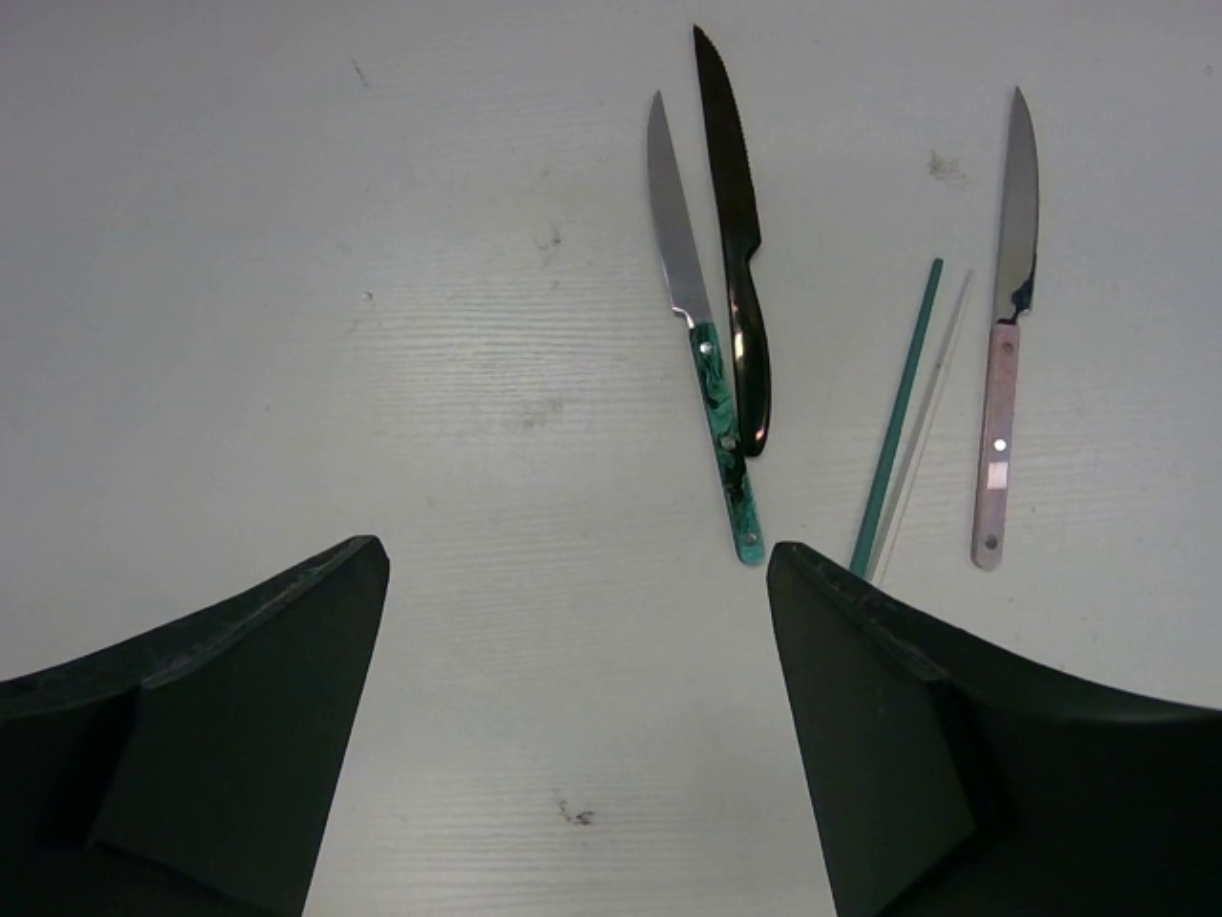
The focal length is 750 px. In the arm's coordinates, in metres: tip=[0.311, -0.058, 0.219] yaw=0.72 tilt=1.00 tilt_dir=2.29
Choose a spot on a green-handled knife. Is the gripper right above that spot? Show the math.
Green-handled knife: at (709, 373)
Going straight down, the gripper lands at: (592, 557)
Error right in the image ≈ 0.055 m
Error up in the image ≈ 0.085 m
Image right, in the arm's axes = (cos(yaw), sin(yaw)) = (cos(0.72), sin(0.72)) = (0.752, 0.659)
Image up, in the arm's axes = (-sin(yaw), cos(yaw)) = (-0.659, 0.752)
Move = error right × image right + error up × image up = 0.055 × (0.752, 0.659) + 0.085 × (-0.659, 0.752) = (-0.015, 0.100) m
Goal = tip + move = (0.311, -0.058) + (-0.015, 0.100) = (0.296, 0.042) m
Distance to move = √((-0.015)² + 0.100²) = 0.101 m
Lined up (within 0.02 m)? 0.101 ≥ 0.02, so no
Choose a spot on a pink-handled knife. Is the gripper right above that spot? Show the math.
Pink-handled knife: at (997, 413)
Going straight down, the gripper lands at: (592, 557)
Error right in the image ≈ 0.192 m
Error up in the image ≈ 0.067 m
Image right, in the arm's axes = (cos(yaw), sin(yaw)) = (cos(0.72), sin(0.72)) = (0.752, 0.659)
Image up, in the arm's axes = (-sin(yaw), cos(yaw)) = (-0.659, 0.752)
Move = error right × image right + error up × image up = 0.192 × (0.752, 0.659) + 0.067 × (-0.659, 0.752) = (0.100, 0.177) m
Goal = tip + move = (0.311, -0.058) + (0.100, 0.177) = (0.411, 0.119) m
Distance to move = √(0.100² + 0.177²) = 0.203 m
Lined up (within 0.02 m)? 0.203 ≥ 0.02, so no
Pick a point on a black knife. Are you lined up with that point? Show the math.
Black knife: at (751, 352)
Going straight down, the gripper lands at: (592, 557)
Error right in the image ≈ 0.075 m
Error up in the image ≈ 0.096 m
Image right, in the arm's axes = (cos(yaw), sin(yaw)) = (cos(0.72), sin(0.72)) = (0.752, 0.659)
Image up, in the arm's axes = (-sin(yaw), cos(yaw)) = (-0.659, 0.752)
Move = error right × image right + error up × image up = 0.075 × (0.752, 0.659) + 0.096 × (-0.659, 0.752) = (-0.007, 0.122) m
Goal = tip + move = (0.311, -0.058) + (-0.007, 0.122) = (0.304, 0.064) m
Distance to move = √((-0.007)² + 0.122²) = 0.122 m
Lined up (within 0.02 m)? 0.122 ≥ 0.02, so no
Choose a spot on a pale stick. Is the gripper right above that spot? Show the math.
Pale stick: at (927, 421)
Going straight down, the gripper lands at: (592, 557)
Error right in the image ≈ 0.158 m
Error up in the image ≈ 0.064 m
Image right, in the arm's axes = (cos(yaw), sin(yaw)) = (cos(0.72), sin(0.72)) = (0.752, 0.659)
Image up, in the arm's axes = (-sin(yaw), cos(yaw)) = (-0.659, 0.752)
Move = error right × image right + error up × image up = 0.158 × (0.752, 0.659) + 0.064 × (-0.659, 0.752) = (0.077, 0.152) m
Goal = tip + move = (0.311, -0.058) + (0.077, 0.152) = (0.388, 0.094) m
Distance to move = √(0.077² + 0.152²) = 0.170 m
Lined up (within 0.02 m)? 0.170 ≥ 0.02, so no
